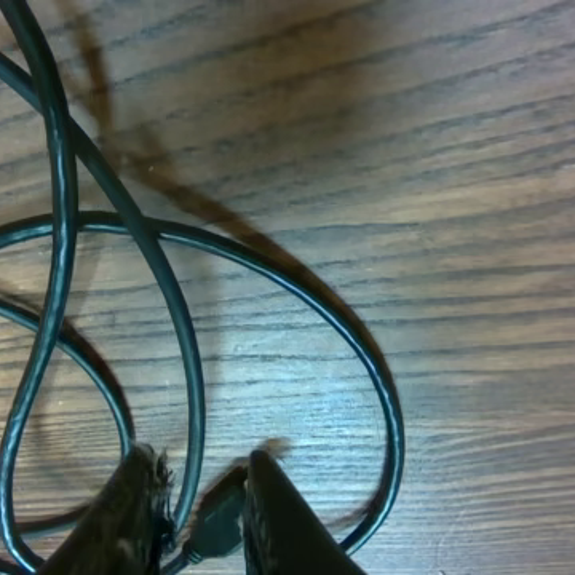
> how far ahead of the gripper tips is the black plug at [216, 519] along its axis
1.8 inches
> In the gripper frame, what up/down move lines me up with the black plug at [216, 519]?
2.5 inches down
